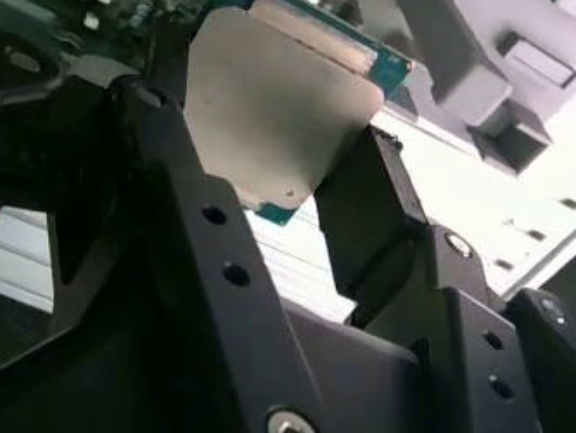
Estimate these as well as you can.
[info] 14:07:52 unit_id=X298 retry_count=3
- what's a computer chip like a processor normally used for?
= it's used to carry out the calculations and instructions that run a computer.
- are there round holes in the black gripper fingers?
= yes, the black fingers have several round holes in them.
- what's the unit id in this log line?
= it's X298.
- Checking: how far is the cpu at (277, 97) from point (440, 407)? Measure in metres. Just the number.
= 0.078
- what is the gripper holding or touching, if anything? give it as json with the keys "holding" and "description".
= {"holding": true, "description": "a flat silvery metal piece with rounded corners and green circuit board edges"}
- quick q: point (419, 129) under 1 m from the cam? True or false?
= true
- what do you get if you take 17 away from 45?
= 45 minus 17 is 28.
